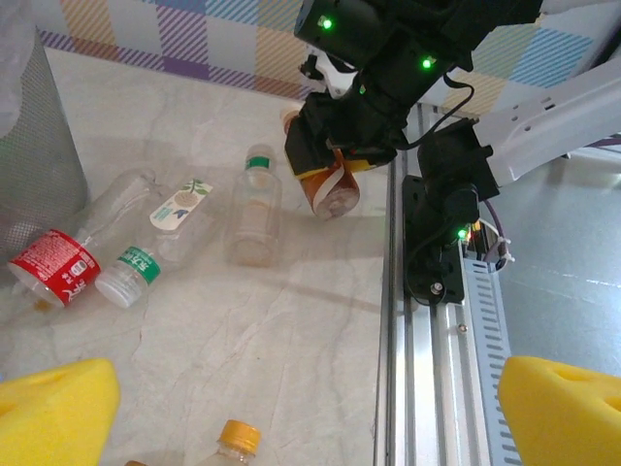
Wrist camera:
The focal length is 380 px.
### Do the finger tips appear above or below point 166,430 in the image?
Above.

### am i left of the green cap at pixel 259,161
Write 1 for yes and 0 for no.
0

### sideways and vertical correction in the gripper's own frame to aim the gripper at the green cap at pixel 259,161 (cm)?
5.6 cm to the left / 5.4 cm down.

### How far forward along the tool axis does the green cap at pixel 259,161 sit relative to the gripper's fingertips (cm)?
Roughly 39.6 cm.

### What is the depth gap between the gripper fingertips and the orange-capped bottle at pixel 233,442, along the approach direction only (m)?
Roughly 0.121 m.

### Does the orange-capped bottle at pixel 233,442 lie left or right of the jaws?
Left.

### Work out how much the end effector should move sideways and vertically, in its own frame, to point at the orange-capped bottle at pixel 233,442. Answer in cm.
5.5 cm to the left / 19.5 cm down.

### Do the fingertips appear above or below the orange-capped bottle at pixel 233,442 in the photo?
Above.

